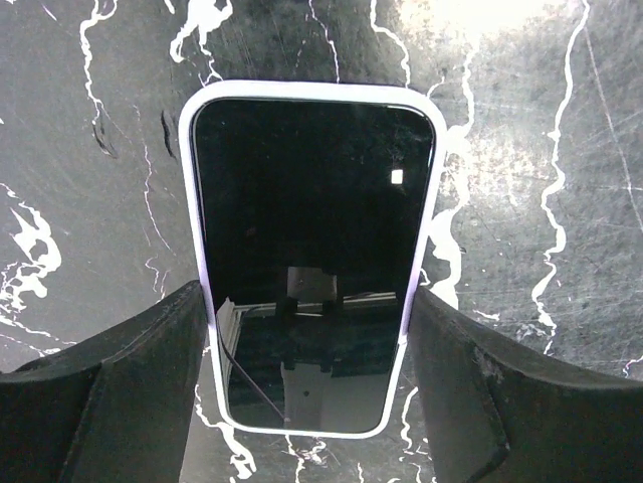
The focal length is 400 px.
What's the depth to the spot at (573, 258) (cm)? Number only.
13.7

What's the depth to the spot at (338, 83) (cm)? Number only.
11.2

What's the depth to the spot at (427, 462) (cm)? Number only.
20.9

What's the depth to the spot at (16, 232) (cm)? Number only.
14.6

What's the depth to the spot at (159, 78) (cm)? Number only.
11.4

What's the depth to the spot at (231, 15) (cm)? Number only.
10.4

